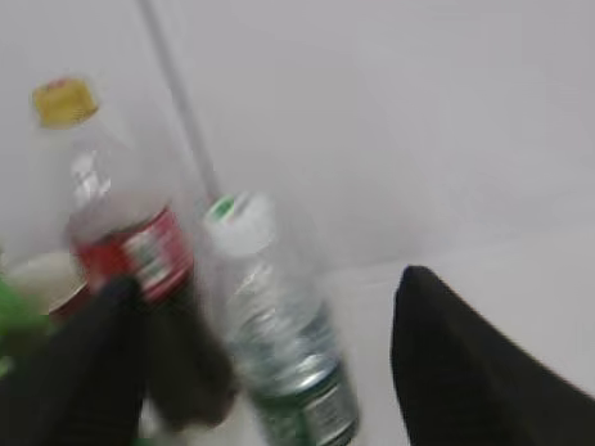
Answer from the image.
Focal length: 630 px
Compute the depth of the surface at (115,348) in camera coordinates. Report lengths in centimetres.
That's 9.9 cm.

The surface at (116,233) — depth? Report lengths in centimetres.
Estimated at 32.7 cm.

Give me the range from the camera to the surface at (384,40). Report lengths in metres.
Estimated at 0.409 m.

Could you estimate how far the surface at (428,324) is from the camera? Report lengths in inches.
It's about 3.9 in away.

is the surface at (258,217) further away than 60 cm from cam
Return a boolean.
False

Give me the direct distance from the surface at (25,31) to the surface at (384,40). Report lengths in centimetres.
I get 26.0 cm.

